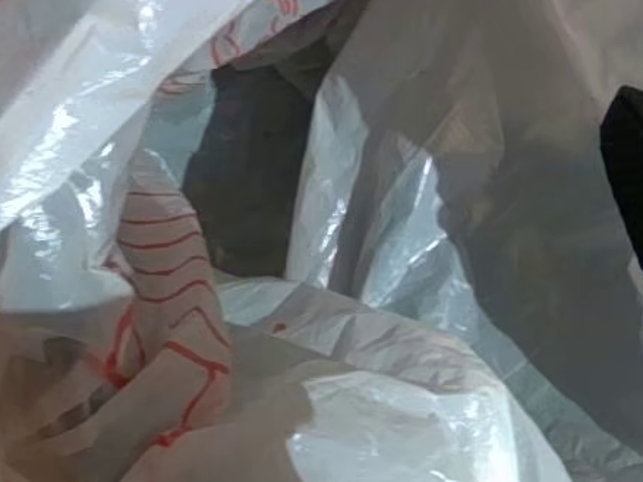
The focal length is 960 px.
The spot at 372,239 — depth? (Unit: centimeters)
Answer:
roughly 30.1 centimeters
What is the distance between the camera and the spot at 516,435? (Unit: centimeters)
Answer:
roughly 23.3 centimeters
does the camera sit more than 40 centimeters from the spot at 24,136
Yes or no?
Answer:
no
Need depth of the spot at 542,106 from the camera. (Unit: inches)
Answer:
roughly 11.0 inches
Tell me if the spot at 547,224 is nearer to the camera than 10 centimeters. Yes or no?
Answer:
no
